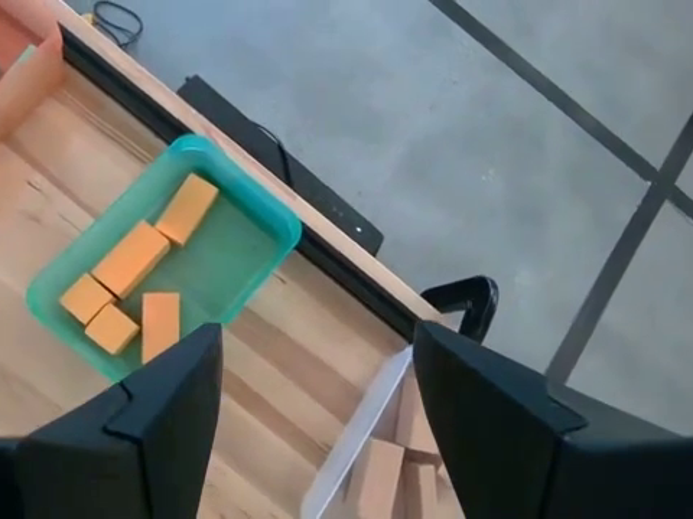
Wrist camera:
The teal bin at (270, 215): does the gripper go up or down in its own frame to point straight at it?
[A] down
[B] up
A
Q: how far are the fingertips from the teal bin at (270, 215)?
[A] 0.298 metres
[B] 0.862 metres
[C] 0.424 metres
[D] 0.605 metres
A
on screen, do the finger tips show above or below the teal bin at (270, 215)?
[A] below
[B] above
A
